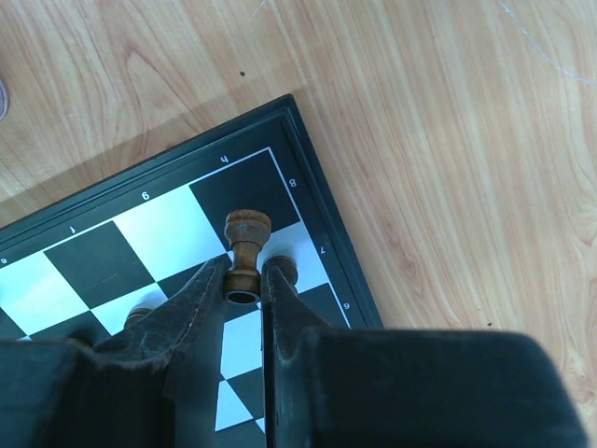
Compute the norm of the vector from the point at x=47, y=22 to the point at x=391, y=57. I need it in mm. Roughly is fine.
about 135 mm
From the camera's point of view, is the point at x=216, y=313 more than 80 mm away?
yes
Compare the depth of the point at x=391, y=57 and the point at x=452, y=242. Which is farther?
the point at x=452, y=242
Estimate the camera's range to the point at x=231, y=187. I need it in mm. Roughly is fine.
about 161 mm
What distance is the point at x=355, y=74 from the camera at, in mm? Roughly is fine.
about 168 mm
